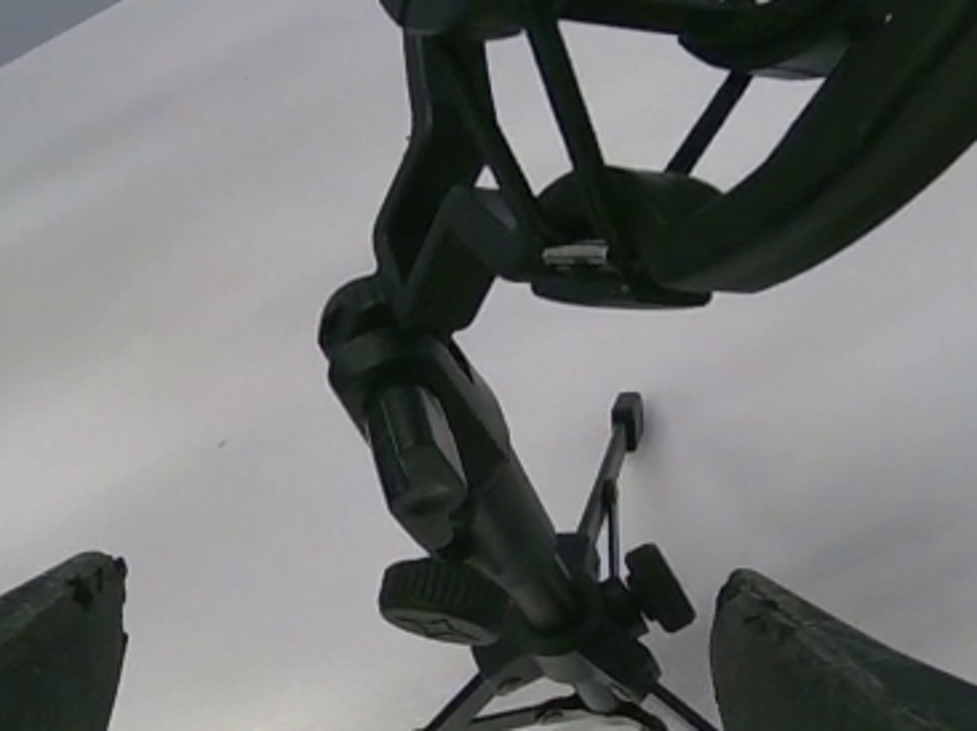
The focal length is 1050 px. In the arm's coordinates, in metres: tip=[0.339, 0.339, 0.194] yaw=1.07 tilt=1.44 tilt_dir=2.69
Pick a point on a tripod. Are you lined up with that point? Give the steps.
Tripod: at (561, 628)
Going straight down, the gripper lands at: (456, 644)
Error right in the image ≈ 0.007 m
Error up in the image ≈ 0.025 m
Image right, in the arm's axes = (cos(yaw), sin(yaw)) = (cos(1.07), sin(1.07)) = (0.480, 0.877)
Image up, in the arm's axes = (-sin(yaw), cos(yaw)) = (-0.877, 0.480)
Move = error right × image right + error up × image up = 0.007 × (0.480, 0.877) + 0.025 × (-0.877, 0.480) = (-0.019, 0.018) m
Target = tip + move = (0.339, 0.339) + (-0.019, 0.018) = (0.320, 0.357) m
Length of the move = √((-0.019)² + 0.018²) = 0.026 m
Lined up (within 0.02 m)? 0.026 ≥ 0.02, so no
